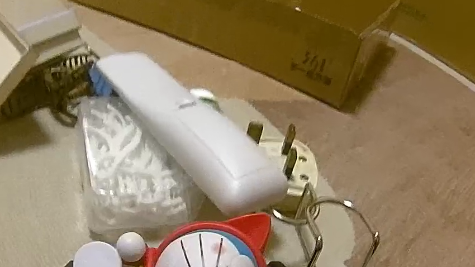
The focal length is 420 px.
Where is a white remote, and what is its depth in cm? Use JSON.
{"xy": [212, 149], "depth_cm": 19.4}
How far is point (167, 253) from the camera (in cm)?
12.2
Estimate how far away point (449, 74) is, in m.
0.432
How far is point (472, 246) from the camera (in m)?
0.220
